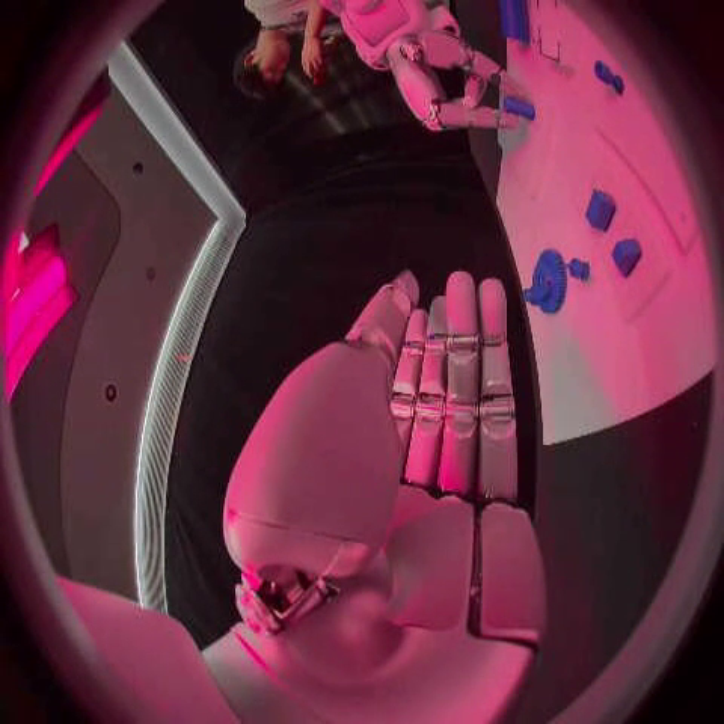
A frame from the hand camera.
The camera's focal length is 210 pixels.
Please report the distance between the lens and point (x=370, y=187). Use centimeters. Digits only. 101.0
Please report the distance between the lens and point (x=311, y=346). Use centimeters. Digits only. 85.6
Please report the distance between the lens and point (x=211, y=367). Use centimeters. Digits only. 117.9
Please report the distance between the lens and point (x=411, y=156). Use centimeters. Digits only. 97.1
